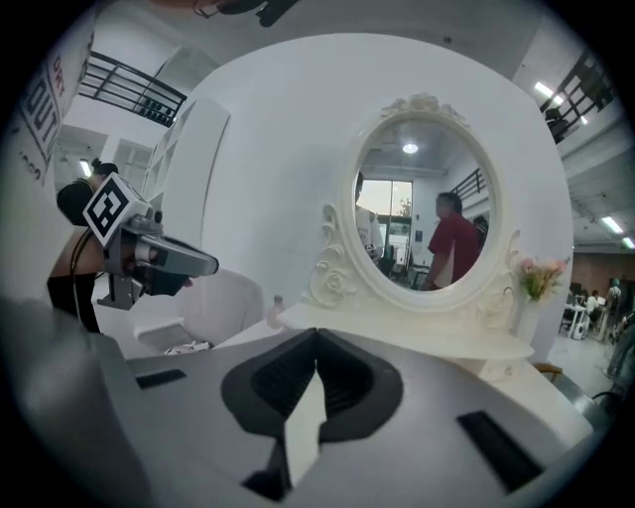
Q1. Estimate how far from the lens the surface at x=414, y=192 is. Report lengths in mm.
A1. 392 mm

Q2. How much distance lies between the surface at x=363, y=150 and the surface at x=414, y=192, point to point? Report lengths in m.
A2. 0.203 m

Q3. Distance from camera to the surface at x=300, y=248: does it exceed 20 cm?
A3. yes

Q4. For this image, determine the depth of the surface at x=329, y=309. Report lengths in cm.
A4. 44.5 cm

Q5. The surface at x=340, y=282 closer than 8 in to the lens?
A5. no

